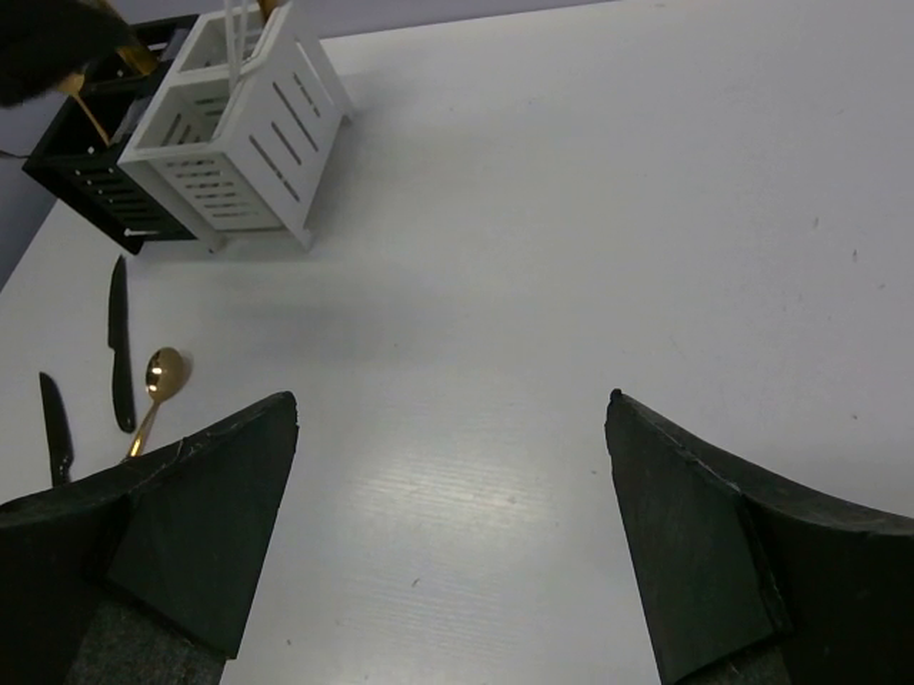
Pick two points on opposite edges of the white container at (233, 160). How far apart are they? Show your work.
True size ≈ 21.9 cm
Edge pixels: (195, 234), (310, 31)
Size in pixels = sqrt((310 - 195)^2 + (234 - 31)^2) = 233 px
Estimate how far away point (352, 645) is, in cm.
35.9
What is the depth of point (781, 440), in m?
0.350
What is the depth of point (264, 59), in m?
0.461
